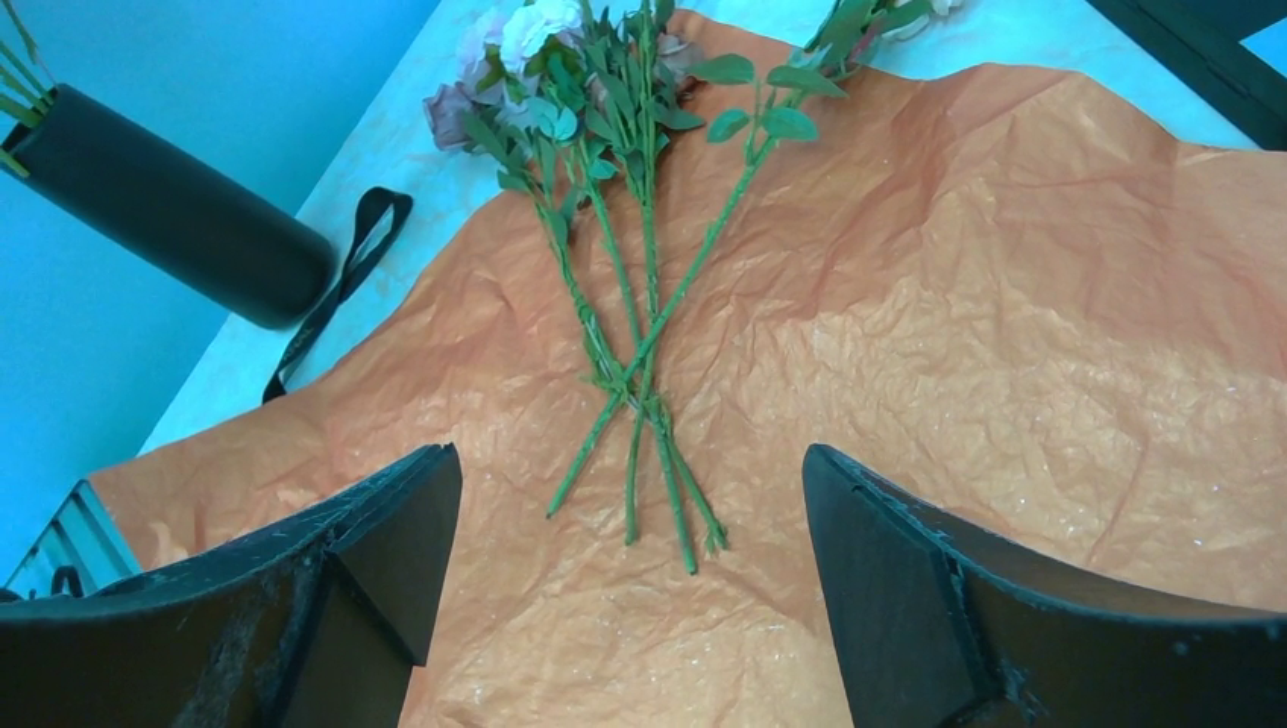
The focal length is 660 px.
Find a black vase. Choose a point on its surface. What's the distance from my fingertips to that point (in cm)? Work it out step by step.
Where the fingertips would meet: at (626, 459), depth ≈ 14.9 cm
Black vase: at (140, 190), depth ≈ 47.0 cm
Ahead = object depth - fingertip depth = 47.0 - 14.9 = 32.1 cm
Right of the fingertips ≈ -36.1 cm
Down from the fingertips ≈ -15.0 cm
Total distance = √(ahead² + right² + down²) = √(32.1² + (-36.1)² + (-15.0)²) = 50.6 cm
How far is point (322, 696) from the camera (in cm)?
8.6
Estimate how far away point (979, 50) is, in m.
0.365
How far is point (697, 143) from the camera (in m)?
0.435
